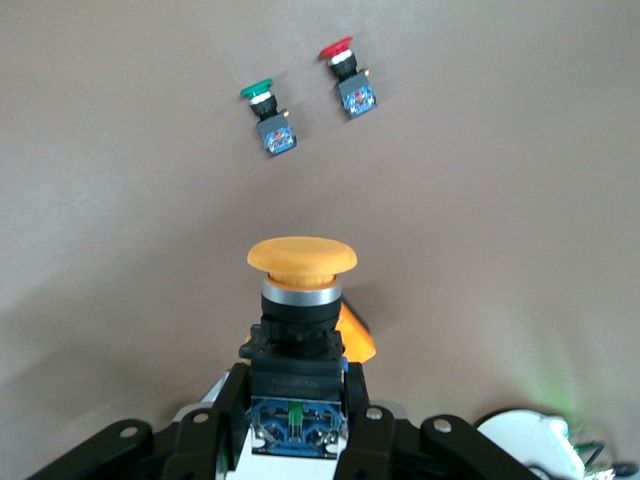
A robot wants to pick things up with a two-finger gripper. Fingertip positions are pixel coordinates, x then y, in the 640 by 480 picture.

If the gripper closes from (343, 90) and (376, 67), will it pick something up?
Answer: No

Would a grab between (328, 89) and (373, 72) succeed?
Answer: Yes

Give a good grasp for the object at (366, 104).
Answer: [[325, 90], [374, 67]]

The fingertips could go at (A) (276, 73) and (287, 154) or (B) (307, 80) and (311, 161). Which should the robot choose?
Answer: A

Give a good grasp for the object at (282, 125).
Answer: [[250, 127], [296, 107]]

